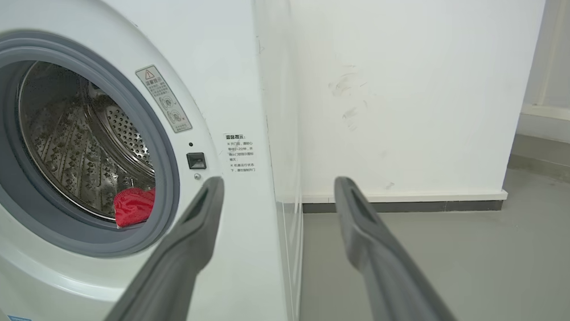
Q1. Find the depth of the surface at [482, 239]. (Unit: centimeters) Answer in a sentence.
A1. Its depth is about 86.6 cm.

Q2. Estimate how far from the lens the surface at [266, 14] is. (Unit: centimeters) Tell me briefly.
A2. About 32.3 cm.

Q3. Compared with the surface at [8, 49], is the surface at [8, 139] closer to the camera?
A3. no

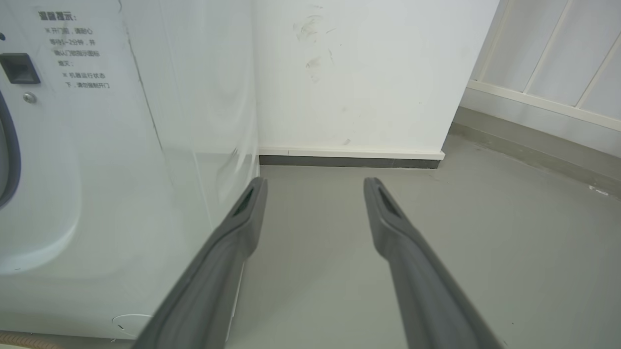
Q4. Find the depth of the surface at [464, 227]. (Unit: centimeters) Answer in a sentence.
A4. Its depth is about 72.7 cm.

Q5. Estimate how far from the lens the surface at [366, 276] is. (Unit: centimeters) Tell me briefly.
A5. About 58.3 cm.

Q6. Compared with the surface at [368, 19], is the surface at [74, 146] closer to the camera?
A6. yes

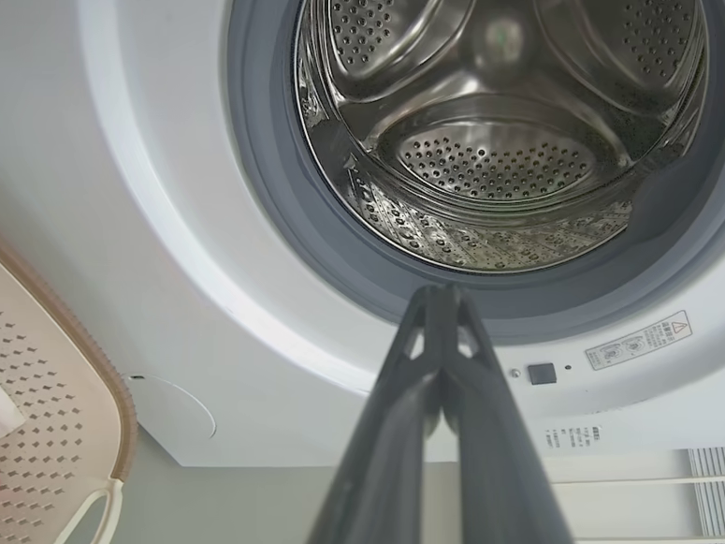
Q7. Find the depth of the surface at [71, 437]. (Unit: centimeters) Answer in a sentence.
A7. Its depth is about 43.5 cm.

Q8. Estimate how far from the lens the surface at [186, 119] is. (Unit: centimeters) Tell me briefly.
A8. About 34.1 cm.

Q9. Compared with the surface at [99, 453], is the surface at [131, 31] closer to the camera?
A9. yes

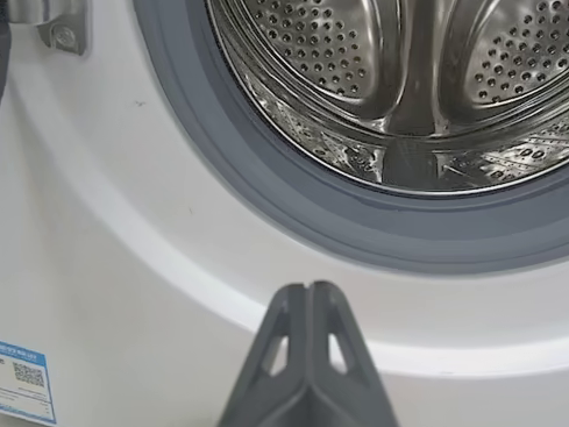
Q10. Find the depth of the surface at [13, 15]. (Unit: centimeters) Answer in a sentence.
A10. Its depth is about 30.2 cm.

Q11. Estimate how far from the lens the surface at [68, 72] is. (Unit: centimeters) Tell me briefly.
A11. About 35.6 cm.

Q12. Compared with the surface at [142, 128], is the surface at [304, 37] closer to the camera?
A12. no

